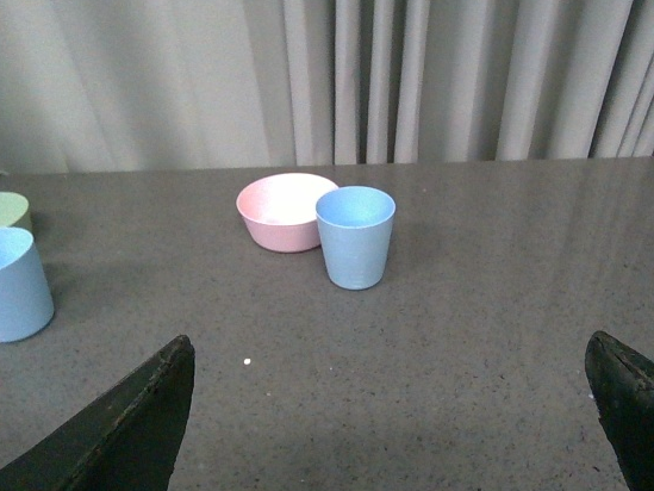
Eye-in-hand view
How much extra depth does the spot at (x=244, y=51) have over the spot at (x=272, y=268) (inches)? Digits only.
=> 4.9
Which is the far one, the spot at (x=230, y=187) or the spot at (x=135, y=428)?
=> spot at (x=230, y=187)
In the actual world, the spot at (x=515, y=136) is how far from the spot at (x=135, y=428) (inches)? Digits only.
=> 28.1
